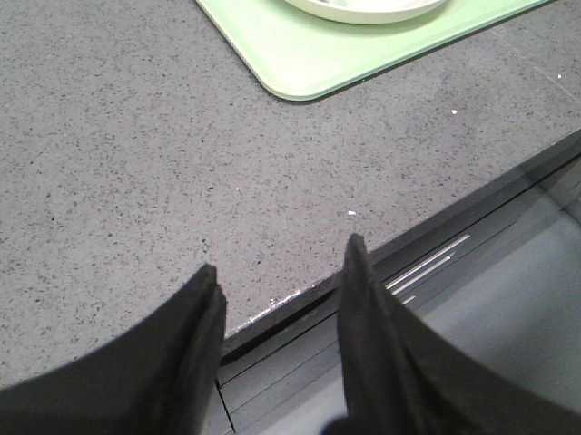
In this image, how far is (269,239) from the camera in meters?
0.299

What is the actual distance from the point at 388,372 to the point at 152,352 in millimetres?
43

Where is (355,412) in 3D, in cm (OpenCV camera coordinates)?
(1.5, 5.0, 10.5)

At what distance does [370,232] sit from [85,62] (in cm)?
27.3

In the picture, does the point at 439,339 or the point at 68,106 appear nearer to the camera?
the point at 439,339

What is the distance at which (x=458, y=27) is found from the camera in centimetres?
42.5

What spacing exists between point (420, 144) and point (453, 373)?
30.0cm

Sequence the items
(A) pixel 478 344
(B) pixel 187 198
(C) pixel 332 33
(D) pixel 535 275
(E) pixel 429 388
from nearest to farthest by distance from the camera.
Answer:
1. (E) pixel 429 388
2. (B) pixel 187 198
3. (C) pixel 332 33
4. (A) pixel 478 344
5. (D) pixel 535 275

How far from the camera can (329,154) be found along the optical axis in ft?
1.119

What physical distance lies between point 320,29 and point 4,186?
0.944 ft

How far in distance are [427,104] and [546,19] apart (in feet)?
0.619

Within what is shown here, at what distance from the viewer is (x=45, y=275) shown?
276mm

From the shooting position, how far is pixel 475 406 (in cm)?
6.3

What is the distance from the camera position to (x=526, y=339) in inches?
42.56

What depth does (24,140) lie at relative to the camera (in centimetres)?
32.8

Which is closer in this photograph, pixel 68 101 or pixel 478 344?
pixel 68 101

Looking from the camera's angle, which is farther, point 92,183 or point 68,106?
point 68,106

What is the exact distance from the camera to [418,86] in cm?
38.7

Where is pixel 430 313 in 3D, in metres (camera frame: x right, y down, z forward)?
(0.343, 0.285, 1.100)

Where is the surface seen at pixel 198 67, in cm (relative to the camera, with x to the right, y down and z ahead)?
(-7.9, -11.1, 38.1)

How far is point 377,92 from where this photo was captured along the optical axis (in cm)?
38.0

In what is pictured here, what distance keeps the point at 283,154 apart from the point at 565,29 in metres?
0.326

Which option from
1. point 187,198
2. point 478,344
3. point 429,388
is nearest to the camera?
point 429,388
